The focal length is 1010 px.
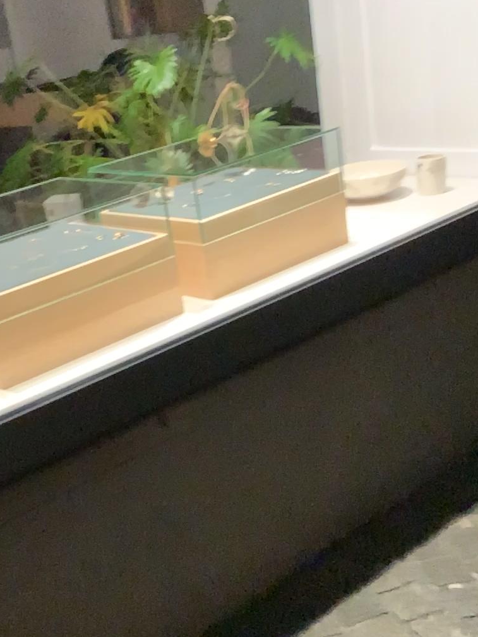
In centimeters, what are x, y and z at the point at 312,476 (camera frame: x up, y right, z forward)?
(-37, 17, 232)

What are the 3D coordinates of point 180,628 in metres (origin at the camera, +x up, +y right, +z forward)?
(-0.66, -0.12, 2.10)

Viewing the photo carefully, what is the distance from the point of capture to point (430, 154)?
3.08 metres

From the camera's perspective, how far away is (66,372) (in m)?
1.99

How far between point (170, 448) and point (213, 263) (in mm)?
477

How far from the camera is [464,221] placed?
2639mm

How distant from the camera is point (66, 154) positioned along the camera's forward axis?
328 centimetres

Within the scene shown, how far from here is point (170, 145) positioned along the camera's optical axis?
3.18 metres

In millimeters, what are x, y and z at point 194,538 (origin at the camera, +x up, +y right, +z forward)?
(-460, -93, 2086)

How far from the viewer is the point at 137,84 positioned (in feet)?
10.3

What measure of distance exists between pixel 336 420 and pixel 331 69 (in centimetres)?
136

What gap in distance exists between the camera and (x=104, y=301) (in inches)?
81.8

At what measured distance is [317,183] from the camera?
8.13ft

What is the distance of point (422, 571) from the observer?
229 cm
